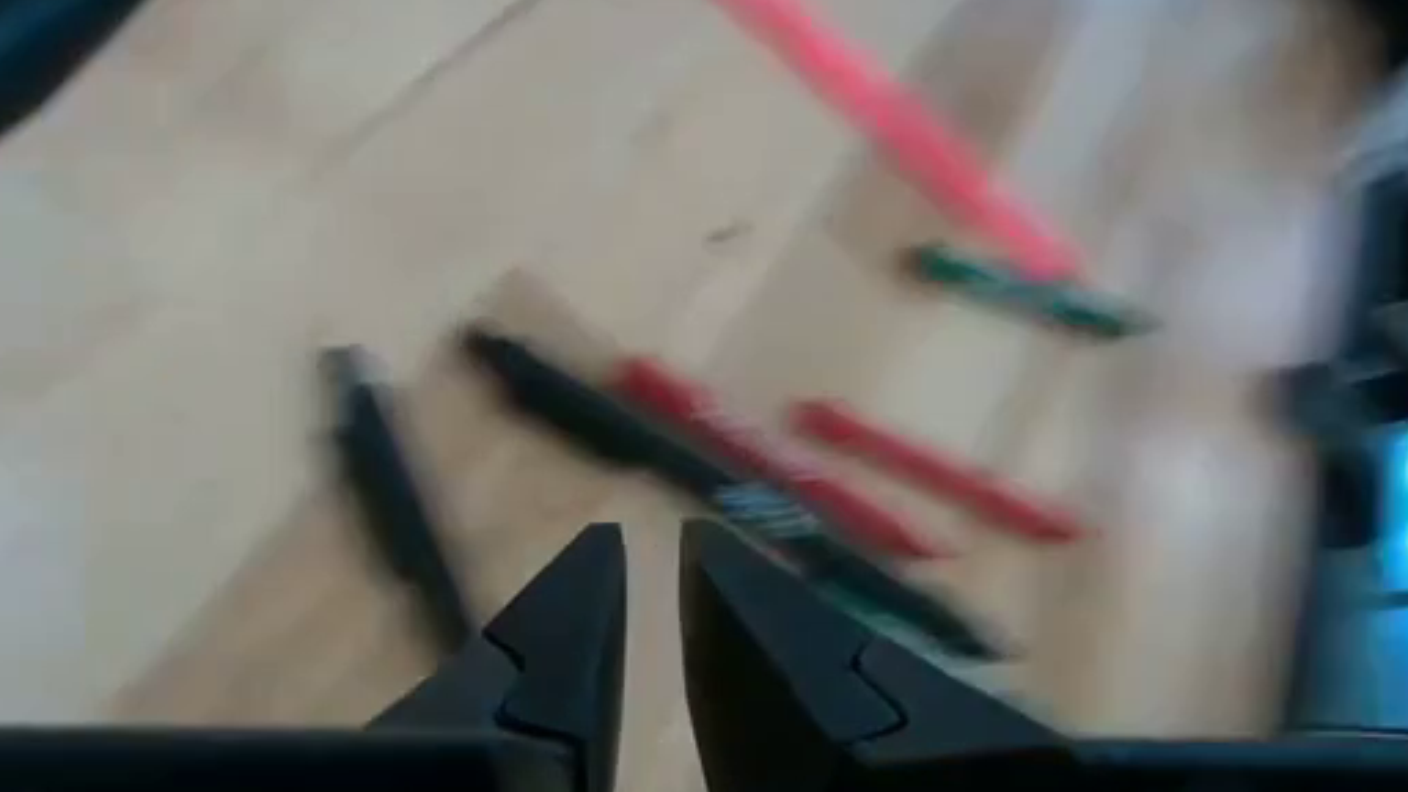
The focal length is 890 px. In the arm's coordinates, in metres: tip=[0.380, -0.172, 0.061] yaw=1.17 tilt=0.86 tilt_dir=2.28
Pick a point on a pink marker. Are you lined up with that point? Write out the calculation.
Pink marker: pixel (848, 75)
Going straight down, the gripper lands at: (470, 638)
Offset right in the image: about 0.107 m
Offset up in the image: about 0.169 m
Image right, in the arm's axes = (cos(yaw), sin(yaw)) = (cos(1.17), sin(1.17)) = (0.390, 0.921)
Image up, in the arm's axes = (-sin(yaw), cos(yaw)) = (-0.921, 0.390)
Move = offset right * image right + offset up * image up = 0.107 * (0.390, 0.921) + 0.169 * (-0.921, 0.390) = (-0.114, 0.164) m
Target = tip + move = (0.380, -0.172) + (-0.114, 0.164) = (0.266, -0.008) m
Length of the move = sqrt((-0.114)^2 + 0.164^2) = 0.200 m
Lined up (within 0.02 m)? 0.200 >= 0.02, so no
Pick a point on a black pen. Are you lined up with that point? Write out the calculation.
Black pen: pixel (554, 397)
Going straight down, the gripper lands at: (470, 638)
Offset right in the image: about 0.013 m
Offset up in the image: about 0.048 m
Image right, in the arm's axes = (cos(yaw), sin(yaw)) = (cos(1.17), sin(1.17)) = (0.390, 0.921)
Image up, in the arm's axes = (-sin(yaw), cos(yaw)) = (-0.921, 0.390)
Move = offset right * image right + offset up * image up = 0.013 * (0.390, 0.921) + 0.048 * (-0.921, 0.390) = (-0.039, 0.031) m
Target = tip + move = (0.380, -0.172) + (-0.039, 0.031) = (0.341, -0.141) m
Length of the move = sqrt((-0.039)^2 + 0.031^2) = 0.050 m
Lined up (within 0.02 m)? 0.050 >= 0.02, so no
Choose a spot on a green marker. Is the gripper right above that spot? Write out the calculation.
Green marker: pixel (1060, 303)
Going straight down, the gripper lands at: (470, 638)
Offset right in the image: about 0.177 m
Offset up in the image: about 0.106 m
Image right, in the arm's axes = (cos(yaw), sin(yaw)) = (cos(1.17), sin(1.17)) = (0.390, 0.921)
Image up, in the arm's axes = (-sin(yaw), cos(yaw)) = (-0.921, 0.390)
Move = offset right * image right + offset up * image up = 0.177 * (0.390, 0.921) + 0.106 * (-0.921, 0.390) = (-0.029, 0.204) m
Target = tip + move = (0.380, -0.172) + (-0.029, 0.204) = (0.351, 0.032) m
Length of the move = sqrt((-0.029)^2 + 0.204^2) = 0.206 m
Lined up (within 0.02 m)? 0.206 >= 0.02, so no
